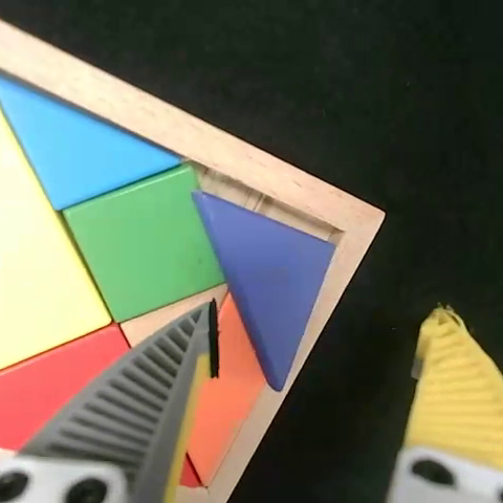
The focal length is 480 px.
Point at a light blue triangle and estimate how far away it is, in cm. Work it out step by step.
Pixel: (77, 147)
Endpoints: (48, 195), (87, 113)
Span in pixels = √((87 - 48)² + (195 - 113)²) = 91 px
Actual span ≈ 2.2 cm
Depth = focal length × actual span / span in pixels = 480 × 2.2 / 91 = 11.6 cm
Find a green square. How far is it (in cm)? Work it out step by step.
Pixel: (139, 241)
Endpoints: (126, 187), (169, 302)
Span in pixels = √((169 - 126)² + (302 - 187)²) = 123 px
Actual span ≈ 3.5 cm
Depth = focal length × actual span / span in pixels = 480 × 3.5 / 123 = 13.7 cm
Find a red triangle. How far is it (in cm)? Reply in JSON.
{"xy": [14, 393], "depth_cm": 13.5}
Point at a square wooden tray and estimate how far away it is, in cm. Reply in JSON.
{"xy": [358, 224], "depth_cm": 13.8}
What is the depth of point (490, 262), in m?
0.158
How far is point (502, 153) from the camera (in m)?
0.146
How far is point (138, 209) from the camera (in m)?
0.125
